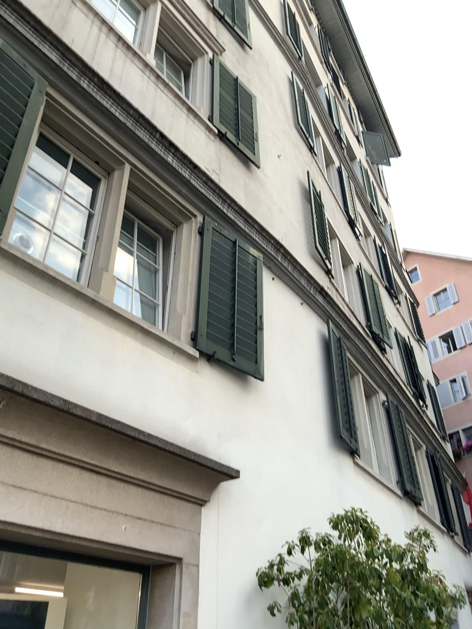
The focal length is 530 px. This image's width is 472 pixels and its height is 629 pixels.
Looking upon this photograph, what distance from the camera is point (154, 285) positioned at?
414cm

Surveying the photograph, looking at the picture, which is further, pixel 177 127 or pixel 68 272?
pixel 177 127

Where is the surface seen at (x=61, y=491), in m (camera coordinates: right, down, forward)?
(-0.87, 0.88, 2.61)

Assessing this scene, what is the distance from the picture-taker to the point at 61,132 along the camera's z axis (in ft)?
12.4

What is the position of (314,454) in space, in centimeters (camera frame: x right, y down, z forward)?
(73, 133, 493)

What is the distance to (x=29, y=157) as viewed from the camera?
11.3 feet

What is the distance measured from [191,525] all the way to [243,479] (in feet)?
2.26

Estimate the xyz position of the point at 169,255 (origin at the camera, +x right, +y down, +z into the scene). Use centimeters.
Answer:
(-56, -48, 437)

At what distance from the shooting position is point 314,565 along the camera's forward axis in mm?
3328

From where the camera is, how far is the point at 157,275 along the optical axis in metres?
4.20

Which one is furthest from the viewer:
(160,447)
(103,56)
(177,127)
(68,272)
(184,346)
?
(177,127)

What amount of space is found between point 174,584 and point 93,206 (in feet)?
8.58

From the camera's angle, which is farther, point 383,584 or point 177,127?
point 177,127

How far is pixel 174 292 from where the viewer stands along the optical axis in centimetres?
417

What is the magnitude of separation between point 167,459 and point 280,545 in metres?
1.33

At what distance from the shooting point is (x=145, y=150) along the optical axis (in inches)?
165

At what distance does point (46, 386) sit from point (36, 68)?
2.14 metres

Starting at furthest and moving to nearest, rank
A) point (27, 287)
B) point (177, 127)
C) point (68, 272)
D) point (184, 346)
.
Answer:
point (177, 127) > point (184, 346) > point (68, 272) > point (27, 287)

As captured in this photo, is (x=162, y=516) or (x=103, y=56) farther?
(x=103, y=56)

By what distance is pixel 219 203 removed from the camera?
478cm

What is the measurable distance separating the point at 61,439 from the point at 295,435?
255cm

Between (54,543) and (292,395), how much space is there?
275 cm

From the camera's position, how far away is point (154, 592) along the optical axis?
3.05 metres
